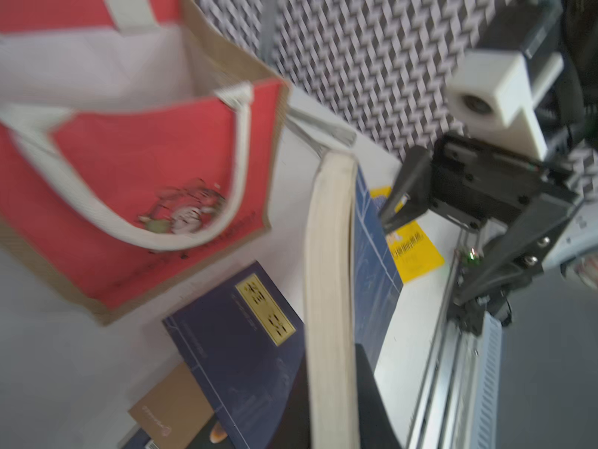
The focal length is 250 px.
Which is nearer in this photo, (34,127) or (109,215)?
(34,127)

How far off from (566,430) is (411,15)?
2.599 ft

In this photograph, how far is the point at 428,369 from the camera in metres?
0.398

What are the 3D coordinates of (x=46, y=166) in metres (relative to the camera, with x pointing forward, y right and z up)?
(0.171, -0.164, 0.035)

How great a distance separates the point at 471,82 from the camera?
0.130m

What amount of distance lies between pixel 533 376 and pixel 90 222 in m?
0.706

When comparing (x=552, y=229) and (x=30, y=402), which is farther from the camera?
(x=30, y=402)

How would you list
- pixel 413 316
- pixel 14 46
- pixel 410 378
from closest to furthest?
pixel 14 46 → pixel 410 378 → pixel 413 316

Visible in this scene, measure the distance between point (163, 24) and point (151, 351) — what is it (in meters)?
0.366

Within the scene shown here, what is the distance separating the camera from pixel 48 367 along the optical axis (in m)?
0.285

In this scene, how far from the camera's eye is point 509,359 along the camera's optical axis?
1.464 feet

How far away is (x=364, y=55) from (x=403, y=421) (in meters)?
0.718

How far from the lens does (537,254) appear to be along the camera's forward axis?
157mm

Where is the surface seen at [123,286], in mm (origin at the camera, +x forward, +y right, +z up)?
(319, -217, -73)

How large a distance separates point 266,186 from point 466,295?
10.56 inches

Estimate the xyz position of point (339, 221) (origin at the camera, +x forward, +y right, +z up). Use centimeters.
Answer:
(7.5, 1.3, 0.1)

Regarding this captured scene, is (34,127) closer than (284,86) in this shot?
Yes

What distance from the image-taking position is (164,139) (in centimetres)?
21.4

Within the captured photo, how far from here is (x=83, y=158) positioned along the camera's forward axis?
18.7cm

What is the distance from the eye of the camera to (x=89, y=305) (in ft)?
0.999

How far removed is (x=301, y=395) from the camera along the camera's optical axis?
0.066 metres

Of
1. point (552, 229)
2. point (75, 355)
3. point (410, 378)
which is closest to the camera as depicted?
point (552, 229)

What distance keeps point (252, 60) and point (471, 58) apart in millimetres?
198
